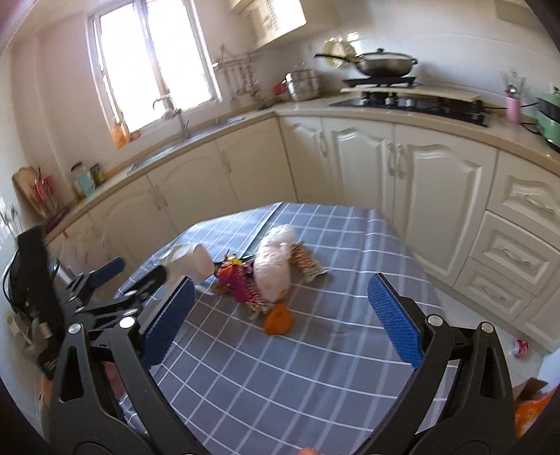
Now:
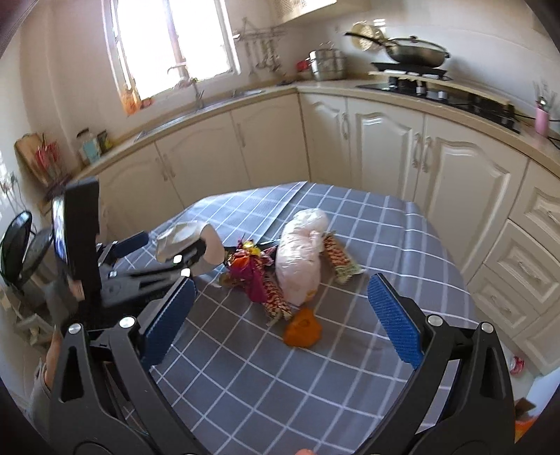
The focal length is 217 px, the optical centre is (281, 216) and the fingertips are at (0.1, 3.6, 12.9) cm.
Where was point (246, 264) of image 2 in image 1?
[230, 272]
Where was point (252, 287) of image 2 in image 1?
[237, 290]
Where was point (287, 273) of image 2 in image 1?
[260, 276]
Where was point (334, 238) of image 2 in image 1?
[302, 247]
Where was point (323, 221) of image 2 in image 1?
[291, 234]
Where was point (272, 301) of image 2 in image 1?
[253, 300]
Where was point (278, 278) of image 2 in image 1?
[255, 282]
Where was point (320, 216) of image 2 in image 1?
[288, 230]
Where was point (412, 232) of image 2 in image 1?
[371, 236]
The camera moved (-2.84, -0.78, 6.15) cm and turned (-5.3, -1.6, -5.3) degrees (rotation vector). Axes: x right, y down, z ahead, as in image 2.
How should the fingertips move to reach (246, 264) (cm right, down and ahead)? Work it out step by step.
In image 1: (230, 272)
Lens distortion: too large to triangulate
Depth ≈ 21.2 cm
Right of the camera ≈ -3.6 cm
Down from the camera ≈ 4.8 cm
Offset = (right, down, depth) - fingertips = (-3.6, 4.8, 21.2) - (0.1, 3.6, 12.9) = (-3.7, 1.2, 8.3) cm
Between the fingers? no
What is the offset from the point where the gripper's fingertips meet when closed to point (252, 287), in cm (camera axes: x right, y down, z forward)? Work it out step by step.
In image 1: (237, 290)
Lens distortion: too large to triangulate
Depth ≈ 21.3 cm
Right of the camera ≈ -3.0 cm
Down from the camera ≈ 7.3 cm
Offset = (right, down, depth) - fingertips = (-3.0, 7.3, 21.3) - (0.1, 3.6, 12.9) = (-3.1, 3.7, 8.4) cm
Between the fingers? no
